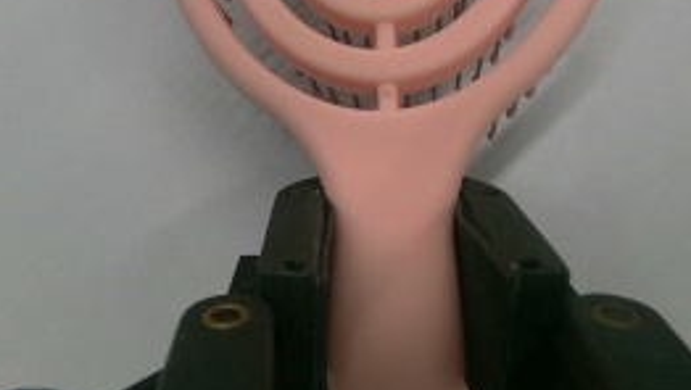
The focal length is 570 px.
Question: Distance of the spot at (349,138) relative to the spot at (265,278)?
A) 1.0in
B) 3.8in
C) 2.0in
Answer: A

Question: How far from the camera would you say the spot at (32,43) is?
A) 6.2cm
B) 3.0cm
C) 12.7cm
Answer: C

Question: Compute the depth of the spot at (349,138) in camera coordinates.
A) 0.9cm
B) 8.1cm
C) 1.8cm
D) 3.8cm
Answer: B

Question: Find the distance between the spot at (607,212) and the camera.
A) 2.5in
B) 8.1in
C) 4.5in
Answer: C

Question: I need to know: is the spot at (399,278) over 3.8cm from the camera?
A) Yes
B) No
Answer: A

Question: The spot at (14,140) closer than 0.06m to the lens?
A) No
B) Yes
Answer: A

